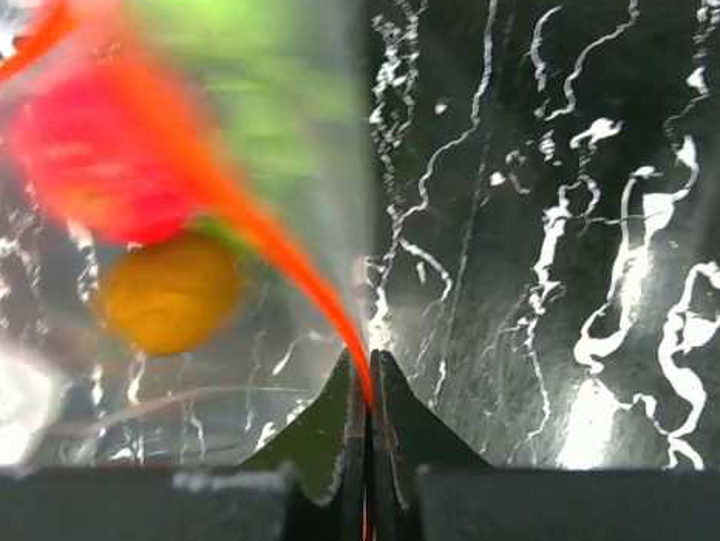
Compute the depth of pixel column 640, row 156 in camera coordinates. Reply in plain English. 11.5 in.
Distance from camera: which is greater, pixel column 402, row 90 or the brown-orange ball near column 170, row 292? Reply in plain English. Probably pixel column 402, row 90.
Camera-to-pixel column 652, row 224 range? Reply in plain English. Pixel column 652, row 224 sits about 11.5 in away.
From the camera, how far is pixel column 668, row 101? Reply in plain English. 11.2 in.
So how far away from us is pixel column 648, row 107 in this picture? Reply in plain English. Close to 11.3 in.
